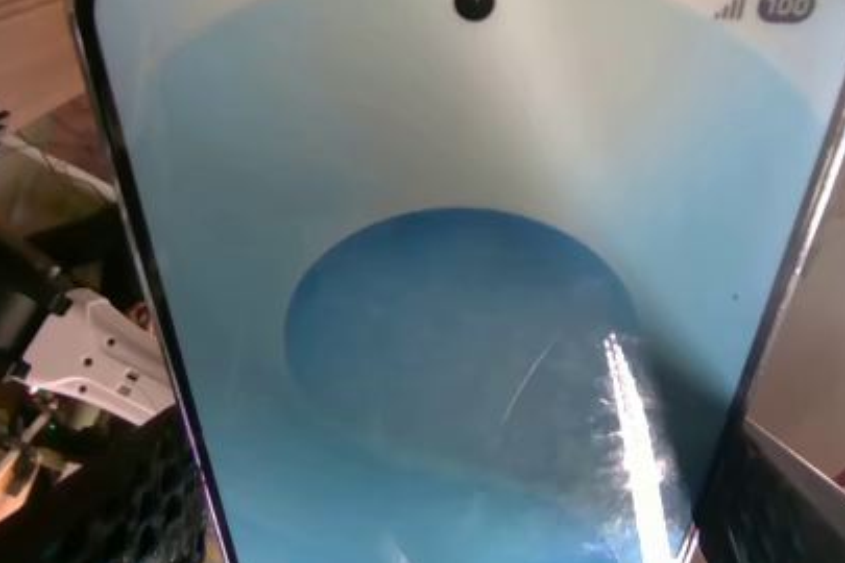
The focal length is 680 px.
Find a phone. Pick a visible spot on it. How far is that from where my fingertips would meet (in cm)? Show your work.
Where the fingertips would meet: pixel (451, 440), depth ≈ 9.5 cm
Phone: pixel (478, 144), depth ≈ 6.8 cm
Ahead = object depth − fingertip depth = 6.8 − 9.5 = -2.7 cm
Right of the fingertips ≈ 0.3 cm
Down from the fingertips ≈ -3.9 cm
Distance = √(ahead² + right² + down²) = √((-2.7)² + 0.3² + (-3.9)²) = 4.8 cm
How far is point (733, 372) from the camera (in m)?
0.081
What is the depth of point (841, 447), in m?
2.611
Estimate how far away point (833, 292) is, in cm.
272.9
